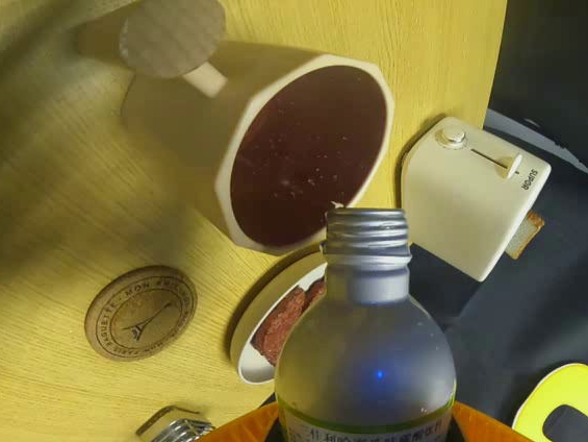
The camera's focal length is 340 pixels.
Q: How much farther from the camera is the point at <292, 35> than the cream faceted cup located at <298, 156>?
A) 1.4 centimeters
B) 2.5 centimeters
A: B)
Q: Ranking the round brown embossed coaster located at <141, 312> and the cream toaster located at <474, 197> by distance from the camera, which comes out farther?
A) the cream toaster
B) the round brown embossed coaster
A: A)
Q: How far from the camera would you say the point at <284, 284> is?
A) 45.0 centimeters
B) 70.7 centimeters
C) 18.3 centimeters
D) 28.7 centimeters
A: D)
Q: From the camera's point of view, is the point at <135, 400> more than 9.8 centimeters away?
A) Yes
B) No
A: A)
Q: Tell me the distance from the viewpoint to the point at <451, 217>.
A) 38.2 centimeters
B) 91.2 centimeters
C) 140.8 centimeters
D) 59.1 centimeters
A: A)
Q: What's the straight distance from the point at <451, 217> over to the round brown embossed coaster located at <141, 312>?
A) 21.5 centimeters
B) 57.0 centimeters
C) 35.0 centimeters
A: C)
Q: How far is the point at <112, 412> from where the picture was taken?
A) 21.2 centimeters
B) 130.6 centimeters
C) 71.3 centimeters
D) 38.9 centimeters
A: A)
